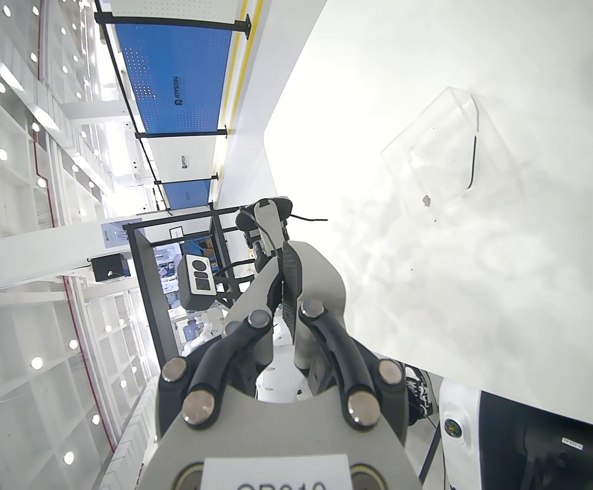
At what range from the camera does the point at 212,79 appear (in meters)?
2.001

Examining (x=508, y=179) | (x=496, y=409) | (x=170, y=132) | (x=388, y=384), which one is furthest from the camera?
(x=170, y=132)

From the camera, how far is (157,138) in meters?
2.620

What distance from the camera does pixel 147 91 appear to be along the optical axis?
1.906 m

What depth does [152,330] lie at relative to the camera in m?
0.843

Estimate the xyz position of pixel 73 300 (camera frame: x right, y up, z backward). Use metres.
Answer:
(-3.458, -0.922, -3.452)

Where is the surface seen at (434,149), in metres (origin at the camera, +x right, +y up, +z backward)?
(0.171, 0.109, -0.247)

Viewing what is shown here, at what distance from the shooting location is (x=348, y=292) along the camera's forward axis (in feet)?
1.535

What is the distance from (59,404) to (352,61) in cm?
468.4

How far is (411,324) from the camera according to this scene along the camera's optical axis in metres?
0.334

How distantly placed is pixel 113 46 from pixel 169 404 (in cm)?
233.1

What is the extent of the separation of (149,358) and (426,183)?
20.958ft

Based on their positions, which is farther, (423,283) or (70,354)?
(70,354)

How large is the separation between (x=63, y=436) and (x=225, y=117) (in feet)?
15.086

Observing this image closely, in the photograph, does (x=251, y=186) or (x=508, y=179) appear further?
(x=251, y=186)

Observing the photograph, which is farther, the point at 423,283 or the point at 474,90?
the point at 423,283

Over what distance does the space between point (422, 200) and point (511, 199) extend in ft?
0.310

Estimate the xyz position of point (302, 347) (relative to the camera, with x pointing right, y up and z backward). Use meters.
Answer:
(0.006, -0.043, -0.090)

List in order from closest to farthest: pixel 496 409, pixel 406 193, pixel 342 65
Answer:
1. pixel 406 193
2. pixel 342 65
3. pixel 496 409

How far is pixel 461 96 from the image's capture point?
207 millimetres

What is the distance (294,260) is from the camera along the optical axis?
113 millimetres

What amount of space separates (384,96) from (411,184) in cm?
12.5

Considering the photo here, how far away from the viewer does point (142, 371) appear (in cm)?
485.2
